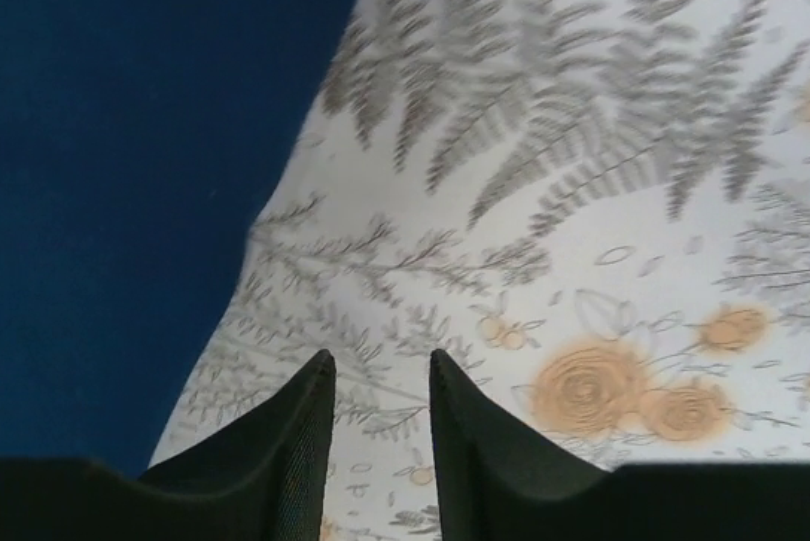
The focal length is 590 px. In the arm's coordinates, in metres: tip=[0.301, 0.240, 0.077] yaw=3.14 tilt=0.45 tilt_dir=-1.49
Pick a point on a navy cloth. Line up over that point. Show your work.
Navy cloth: pixel (115, 76)
Going straight down, the gripper lands at: (389, 269)
Gap right in the picture: about -0.083 m
Gap up in the picture: about 0.064 m
Picture right, in the arm's axes = (cos(yaw), sin(yaw)) = (cos(3.14), sin(3.14)) = (-1.000, 0.002)
Picture up, in the arm's axes = (-sin(yaw), cos(yaw)) = (-0.002, -1.000)
Move = gap right * picture right + gap up * picture up = -0.083 * (-1.000, 0.002) + 0.064 * (-0.002, -1.000) = (0.083, -0.064) m
Target = tip + move = (0.301, 0.240) + (0.083, -0.064) = (0.384, 0.176) m
Distance to move = sqrt(0.083^2 + (-0.064)^2) = 0.105 m
Already lined up (within 0.02 m)? 0.105 >= 0.02, so no
